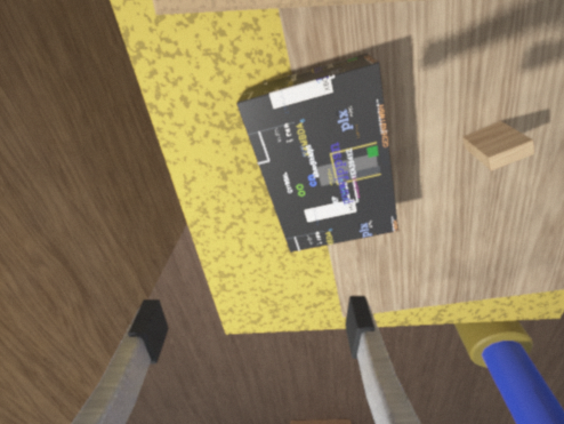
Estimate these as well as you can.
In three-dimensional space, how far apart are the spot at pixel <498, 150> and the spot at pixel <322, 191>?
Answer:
6.3 inches
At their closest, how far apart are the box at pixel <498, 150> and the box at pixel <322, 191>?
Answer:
3.3 inches
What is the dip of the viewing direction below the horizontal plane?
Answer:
57 deg
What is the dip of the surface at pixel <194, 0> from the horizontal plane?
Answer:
0 deg
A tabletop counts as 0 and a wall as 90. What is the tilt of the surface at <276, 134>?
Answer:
0 deg
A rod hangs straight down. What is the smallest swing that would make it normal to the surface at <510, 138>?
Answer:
90 deg
